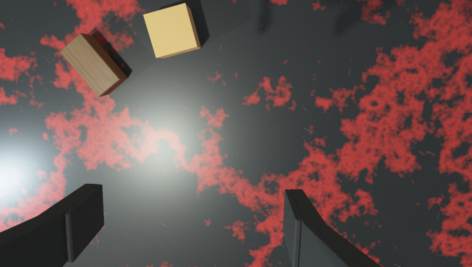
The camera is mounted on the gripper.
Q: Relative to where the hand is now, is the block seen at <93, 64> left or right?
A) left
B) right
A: A)
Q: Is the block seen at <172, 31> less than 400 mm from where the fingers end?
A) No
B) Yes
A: B)
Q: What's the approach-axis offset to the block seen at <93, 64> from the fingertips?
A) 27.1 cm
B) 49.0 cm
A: A)
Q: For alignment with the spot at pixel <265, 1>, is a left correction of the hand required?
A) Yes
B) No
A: B)
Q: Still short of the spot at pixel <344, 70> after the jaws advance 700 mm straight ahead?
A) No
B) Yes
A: A)
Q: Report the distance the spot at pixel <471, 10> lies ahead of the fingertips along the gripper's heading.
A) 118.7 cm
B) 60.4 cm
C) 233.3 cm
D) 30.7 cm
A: D)
